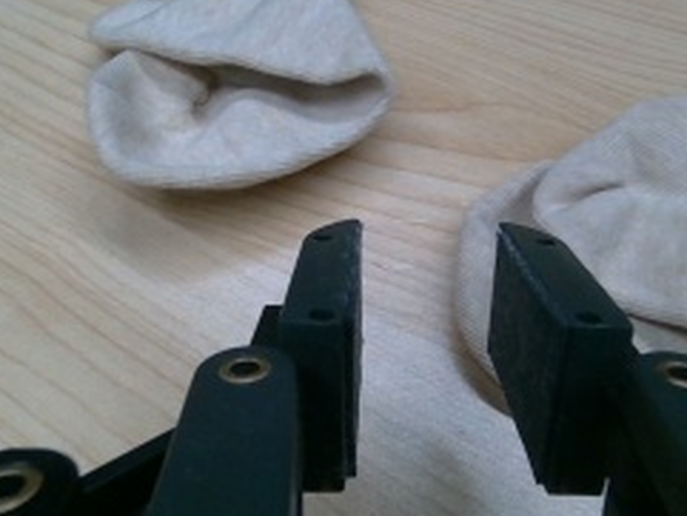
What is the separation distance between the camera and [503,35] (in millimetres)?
209

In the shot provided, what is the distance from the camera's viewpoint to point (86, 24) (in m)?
0.218

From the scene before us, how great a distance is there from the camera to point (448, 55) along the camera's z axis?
203 mm

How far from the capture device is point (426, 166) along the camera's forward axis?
6.79 inches

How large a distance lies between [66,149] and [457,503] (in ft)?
0.465

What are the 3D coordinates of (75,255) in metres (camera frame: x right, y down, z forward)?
(-0.067, -0.001, 0.158)

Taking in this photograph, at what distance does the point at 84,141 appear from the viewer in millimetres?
183

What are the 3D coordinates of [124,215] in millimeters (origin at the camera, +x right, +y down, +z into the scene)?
(-57, -11, 166)

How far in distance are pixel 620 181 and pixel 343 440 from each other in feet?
0.320

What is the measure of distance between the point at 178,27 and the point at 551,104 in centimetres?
11.3

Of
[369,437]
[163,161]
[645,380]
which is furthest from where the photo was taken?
[163,161]

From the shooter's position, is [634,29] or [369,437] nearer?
[369,437]

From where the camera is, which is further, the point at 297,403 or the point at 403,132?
the point at 403,132

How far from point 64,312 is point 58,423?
2.8 centimetres

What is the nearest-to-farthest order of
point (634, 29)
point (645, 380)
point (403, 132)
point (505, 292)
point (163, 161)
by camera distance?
point (645, 380) → point (505, 292) → point (163, 161) → point (403, 132) → point (634, 29)

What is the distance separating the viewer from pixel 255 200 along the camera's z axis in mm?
167

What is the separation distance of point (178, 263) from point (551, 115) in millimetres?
116

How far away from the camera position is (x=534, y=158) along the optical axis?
173 millimetres

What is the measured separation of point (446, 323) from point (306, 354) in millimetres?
73

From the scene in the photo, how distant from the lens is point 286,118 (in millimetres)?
166

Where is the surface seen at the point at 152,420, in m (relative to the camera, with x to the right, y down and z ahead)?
(-0.040, 0.034, 0.132)

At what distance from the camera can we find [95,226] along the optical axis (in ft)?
0.537
